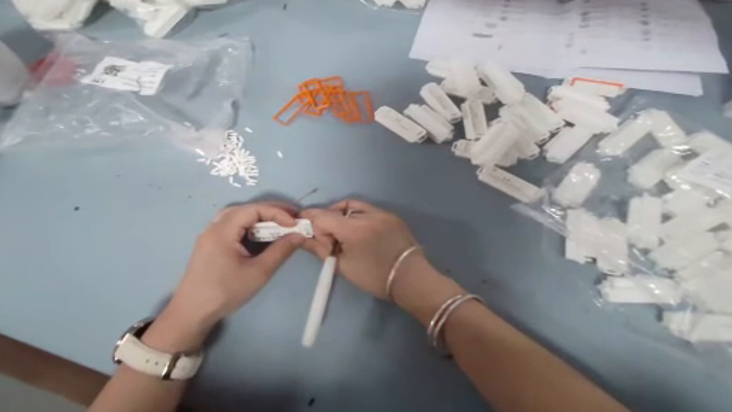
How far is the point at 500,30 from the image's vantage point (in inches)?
18.67

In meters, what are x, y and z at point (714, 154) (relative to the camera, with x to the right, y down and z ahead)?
(0.294, -0.059, 0.389)

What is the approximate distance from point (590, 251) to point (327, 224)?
226 mm

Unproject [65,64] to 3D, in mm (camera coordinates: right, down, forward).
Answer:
(-326, -198, 440)

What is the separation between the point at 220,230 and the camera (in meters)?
0.353

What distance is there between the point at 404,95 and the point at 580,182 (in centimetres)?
19.8

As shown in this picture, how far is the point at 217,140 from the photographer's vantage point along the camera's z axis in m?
0.435

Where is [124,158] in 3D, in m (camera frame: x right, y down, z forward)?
(-0.237, -0.060, 0.426)

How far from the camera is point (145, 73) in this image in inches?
15.90

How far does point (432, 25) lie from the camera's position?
1.569ft

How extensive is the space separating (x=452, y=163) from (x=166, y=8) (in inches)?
15.16

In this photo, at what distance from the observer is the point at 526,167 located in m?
0.430

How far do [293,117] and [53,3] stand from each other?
1.050 ft

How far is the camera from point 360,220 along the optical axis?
35.5cm

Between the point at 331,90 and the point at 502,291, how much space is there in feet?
0.954

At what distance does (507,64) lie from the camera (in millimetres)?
458

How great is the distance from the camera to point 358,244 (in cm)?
35.7
